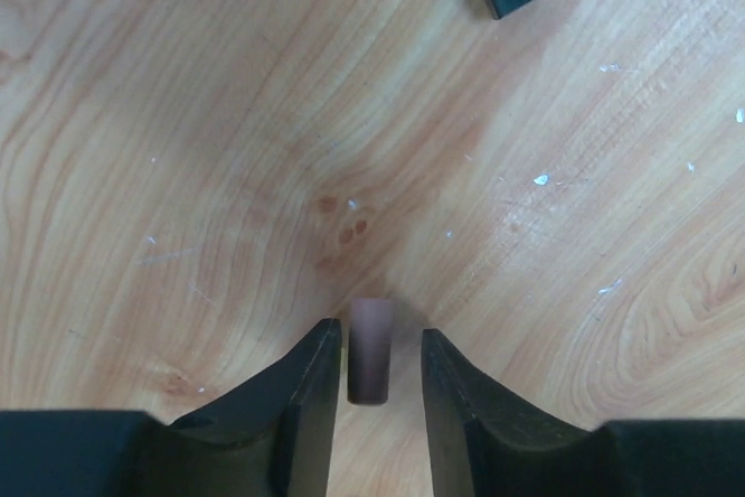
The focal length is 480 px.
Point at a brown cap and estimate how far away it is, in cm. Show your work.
Location: (370, 310)
Endpoints: (367, 404), (372, 298)
Size in pixels = sqrt((372 - 367)^2 + (404 - 298)^2) = 106 px
Physical size ≈ 3.3 cm
Depth = focal length * physical size / size in pixels = 480 * 3.3 / 106 = 14.9 cm
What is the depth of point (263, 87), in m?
0.122
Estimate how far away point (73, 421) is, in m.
0.034
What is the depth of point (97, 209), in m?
0.143
